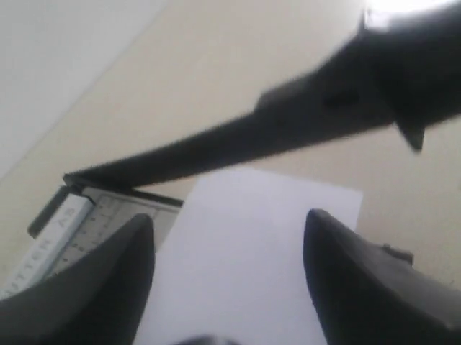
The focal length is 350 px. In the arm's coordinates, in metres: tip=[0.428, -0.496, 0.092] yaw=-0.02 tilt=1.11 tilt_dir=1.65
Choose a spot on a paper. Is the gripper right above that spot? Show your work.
Paper: pixel (229, 279)
Where the gripper would land: (264, 328)
Gap right in the image ≈ -0.019 m
Gap up in the image ≈ 0.026 m
Image right, in the arm's axes = (cos(yaw), sin(yaw)) = (cos(-0.02), sin(-0.02)) = (1.000, -0.020)
Image up, in the arm's axes = (-sin(yaw), cos(yaw)) = (0.020, 1.000)
Move = gap right × image right + gap up × image up = -0.019 × (1.000, -0.020) + 0.026 × (0.020, 1.000) = (-0.018, 0.026) m
New position = tip + move = (0.428, -0.496) + (-0.018, 0.026) = (0.410, -0.470) m
Length of the move = √((-0.018)² + 0.026²) = 0.032 m
Lined up (within 0.02 m)? 0.032 ≥ 0.02, so no
